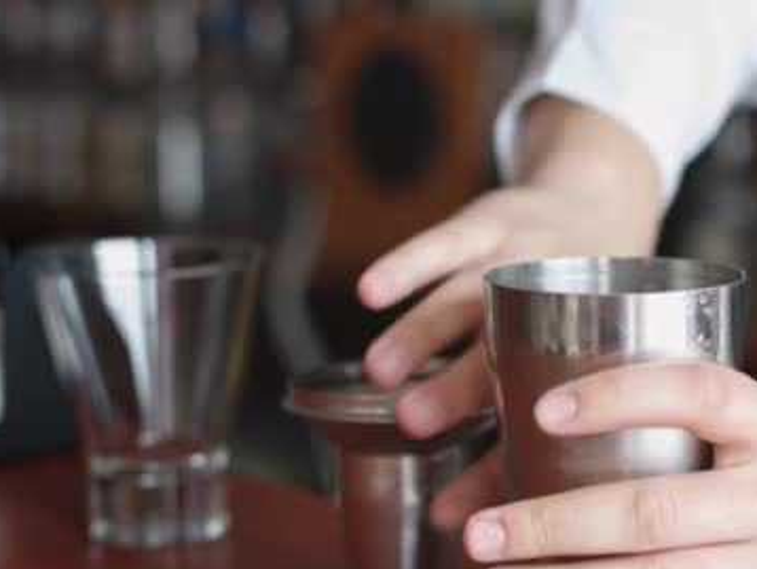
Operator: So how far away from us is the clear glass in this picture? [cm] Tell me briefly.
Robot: Its depth is about 93.9 centimetres.
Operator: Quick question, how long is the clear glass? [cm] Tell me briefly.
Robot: It measures roughly 10.5 centimetres.
